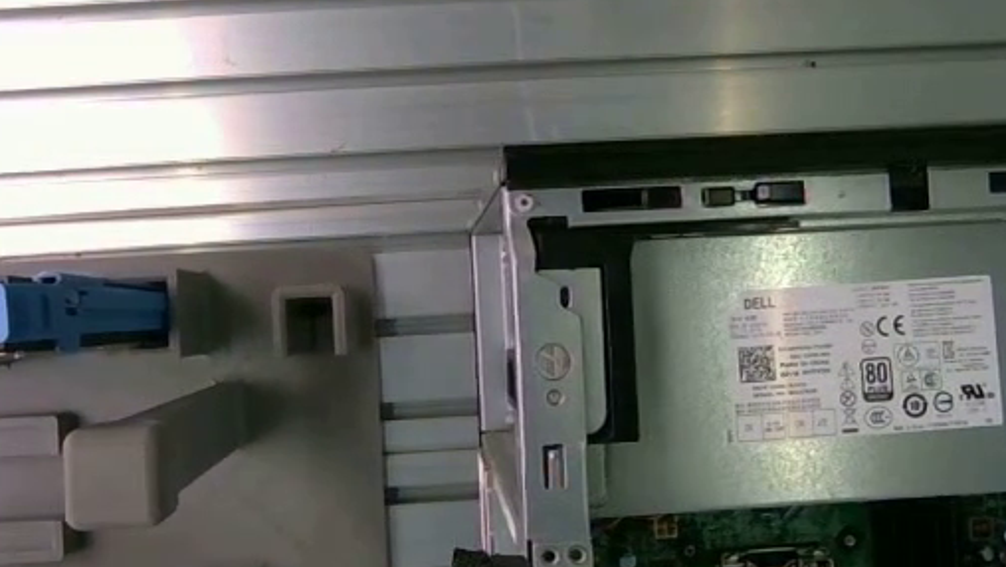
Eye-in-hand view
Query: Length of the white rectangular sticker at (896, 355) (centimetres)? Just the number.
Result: 7.6
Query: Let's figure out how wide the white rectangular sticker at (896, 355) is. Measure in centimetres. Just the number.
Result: 4.2
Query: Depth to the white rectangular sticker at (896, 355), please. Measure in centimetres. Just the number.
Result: 21.7
